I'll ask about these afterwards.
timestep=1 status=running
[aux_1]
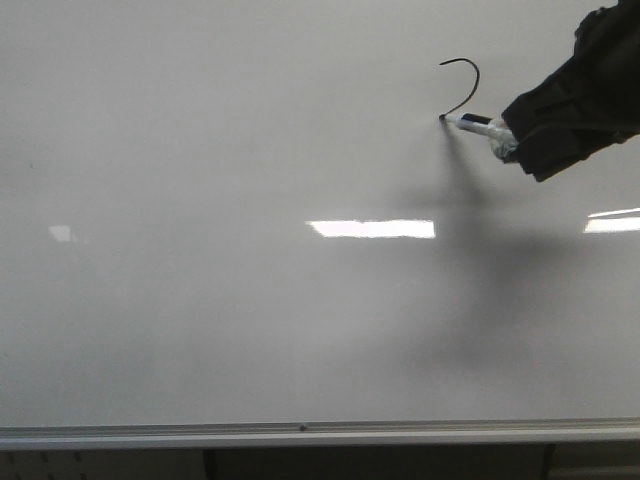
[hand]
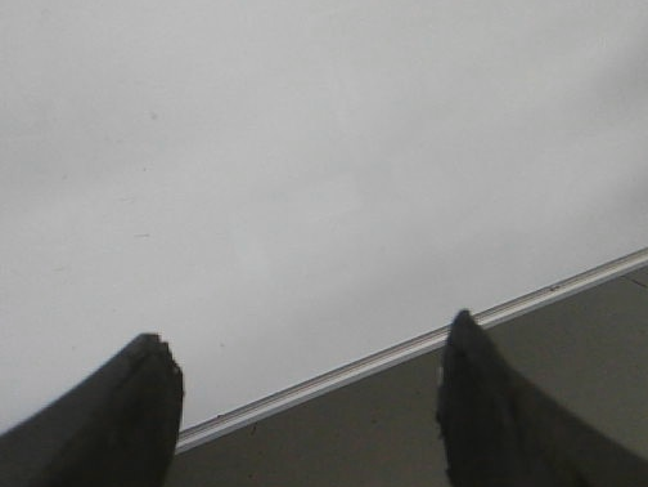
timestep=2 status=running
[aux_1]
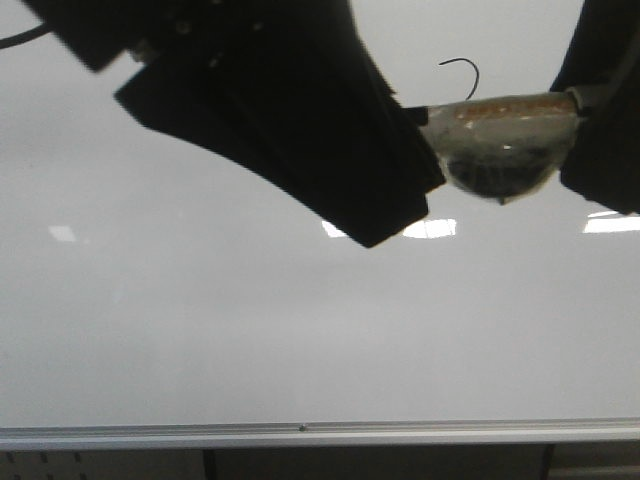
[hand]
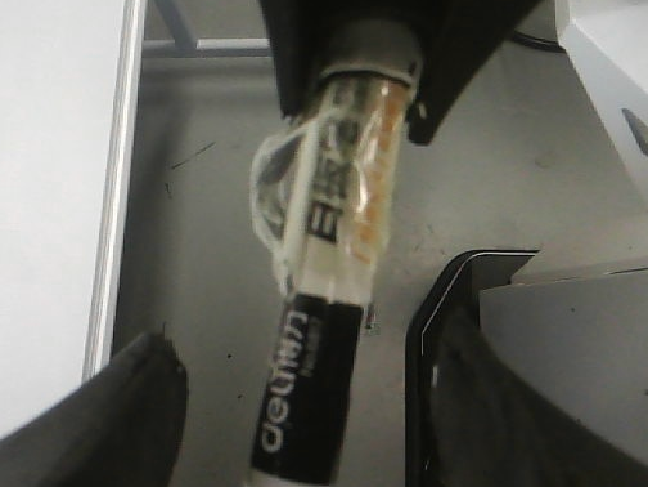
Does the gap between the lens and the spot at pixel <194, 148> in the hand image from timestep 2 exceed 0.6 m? yes
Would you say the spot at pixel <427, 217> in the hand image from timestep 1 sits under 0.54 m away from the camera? yes
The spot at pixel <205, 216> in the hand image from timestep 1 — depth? approx. 0.358 m
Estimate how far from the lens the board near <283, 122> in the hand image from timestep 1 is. approx. 0.346 m
